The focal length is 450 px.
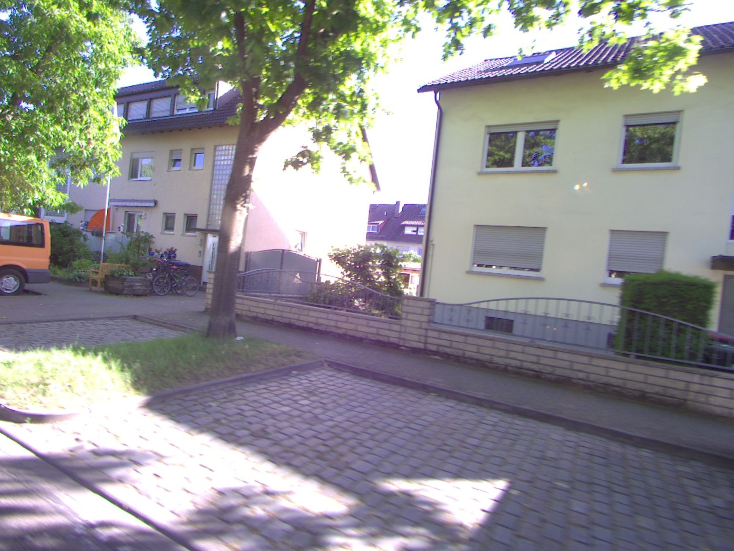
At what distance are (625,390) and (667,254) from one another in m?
5.62

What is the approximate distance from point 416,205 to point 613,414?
190 ft

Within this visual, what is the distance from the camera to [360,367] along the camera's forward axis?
276 inches

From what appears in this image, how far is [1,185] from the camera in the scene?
11.9m

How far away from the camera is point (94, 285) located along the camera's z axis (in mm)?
14946

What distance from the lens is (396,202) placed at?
6175 centimetres

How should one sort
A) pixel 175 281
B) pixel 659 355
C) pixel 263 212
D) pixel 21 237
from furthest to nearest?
pixel 263 212, pixel 175 281, pixel 21 237, pixel 659 355

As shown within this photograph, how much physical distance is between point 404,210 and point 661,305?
56411 mm

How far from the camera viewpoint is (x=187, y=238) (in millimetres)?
19281

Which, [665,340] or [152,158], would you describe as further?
[152,158]

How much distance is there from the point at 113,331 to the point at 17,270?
528cm

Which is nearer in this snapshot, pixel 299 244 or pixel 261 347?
pixel 261 347

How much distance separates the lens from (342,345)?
904 cm

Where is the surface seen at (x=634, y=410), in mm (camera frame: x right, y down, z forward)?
(3748, 1829, 6552)

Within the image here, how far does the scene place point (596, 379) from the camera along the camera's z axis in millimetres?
7381

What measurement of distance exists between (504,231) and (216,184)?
39.5 feet

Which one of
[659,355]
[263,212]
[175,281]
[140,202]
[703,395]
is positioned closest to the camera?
[703,395]

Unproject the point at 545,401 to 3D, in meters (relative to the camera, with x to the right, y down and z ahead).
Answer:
(2.48, 1.69, 6.44)

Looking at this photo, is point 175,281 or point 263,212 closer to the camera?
point 175,281

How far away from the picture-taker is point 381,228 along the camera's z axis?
60618 mm

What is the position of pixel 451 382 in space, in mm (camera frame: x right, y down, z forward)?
(1249, 1535, 6805)

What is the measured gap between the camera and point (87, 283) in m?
14.8

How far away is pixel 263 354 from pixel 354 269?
8.46 meters
